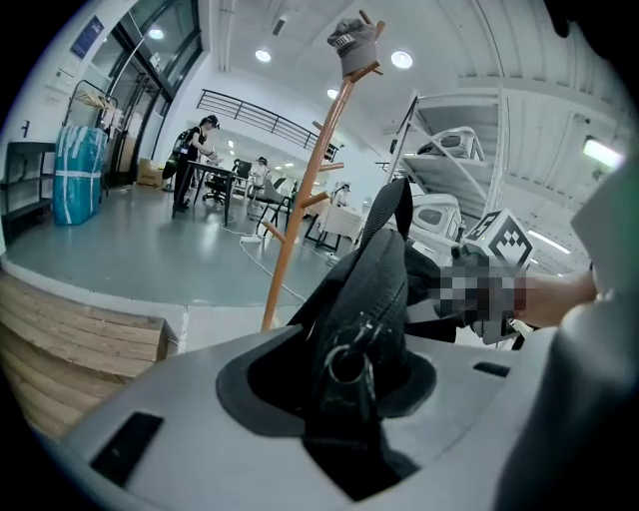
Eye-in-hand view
Kindly provide the distance between point 242,260 and point 205,200. I need it in cm. A rough figure will do. Say it as you would aloud. -> Two hundred eighty-six centimetres
Is point 239,170 farther from the camera than point 257,302? Yes or no? -> Yes
Is point 191,208 nearer than 100 centimetres to the camera or not? Yes or no? -> No
What's the range from the camera to point 265,259 (cm)? A rough figure will do. Say it as you would aloud. -> One hundred thirty-nine centimetres
When you look at this photo, can you tell me which of the two, point 197,210 or point 242,260, is positioned farther away from the camera that took it? -> Point 197,210
Depth reading at point 205,200 (cm)? A rough figure will do. Say it as you would aloud. -> Two hundred eighty-four centimetres
